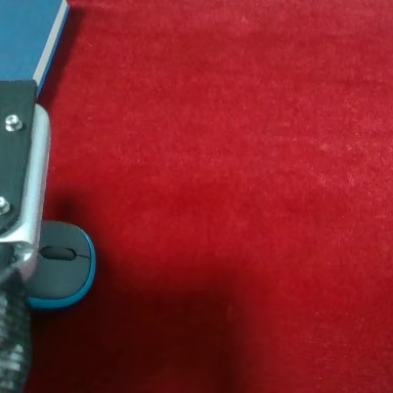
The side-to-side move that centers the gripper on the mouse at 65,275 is 0.108 m to the left.
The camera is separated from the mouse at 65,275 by 0.365 m.
